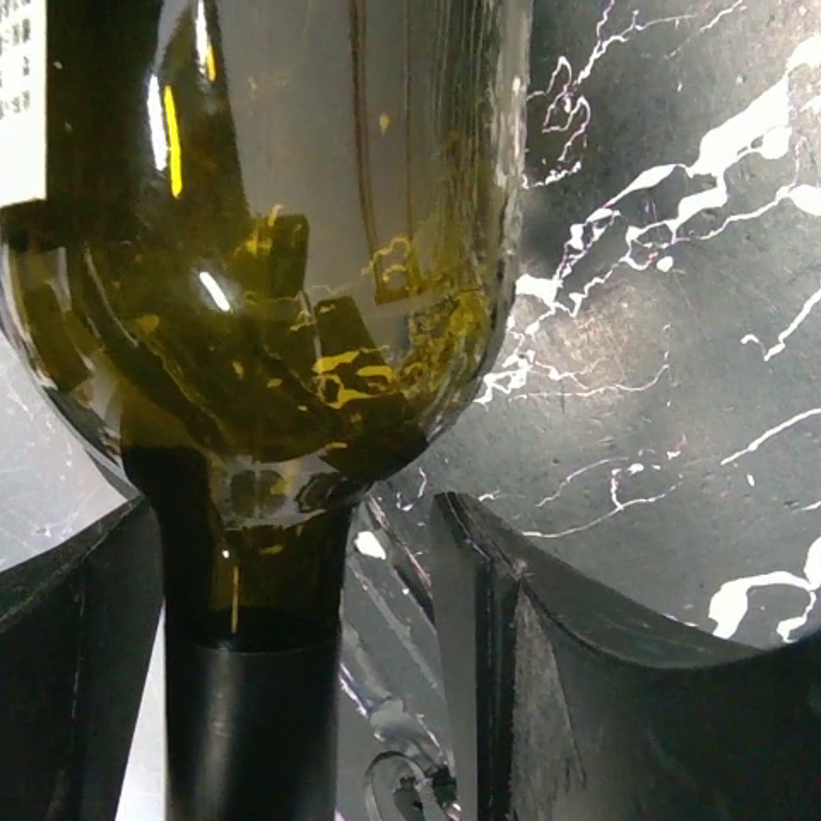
Prompt: Shifting the bottle at pixel x=255, y=274 which way, right or left in the camera view, would widen the horizontal gap between it and the label at pixel x=28, y=76?
Response: right

Prompt: A point further along the ray from the bottle at pixel x=255, y=274 past the label at pixel x=28, y=76 lies on which side of the label at pixel x=28, y=76, right or left?
Response: left

